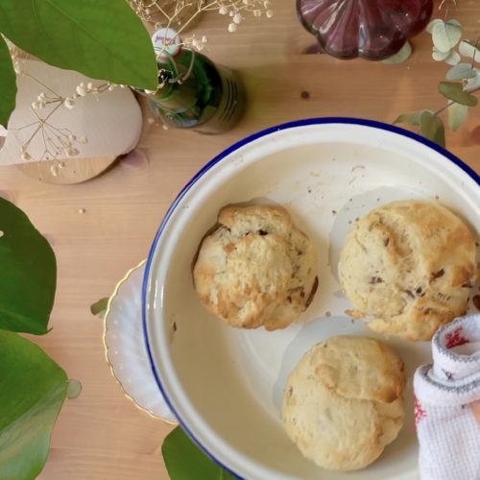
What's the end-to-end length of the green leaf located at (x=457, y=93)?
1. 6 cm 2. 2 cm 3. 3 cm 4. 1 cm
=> 3
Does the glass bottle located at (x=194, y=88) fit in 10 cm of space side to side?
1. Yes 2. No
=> 1
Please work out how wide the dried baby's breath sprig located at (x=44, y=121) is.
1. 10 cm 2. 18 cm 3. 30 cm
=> 1
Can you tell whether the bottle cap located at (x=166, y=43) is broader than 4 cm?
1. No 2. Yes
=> 1
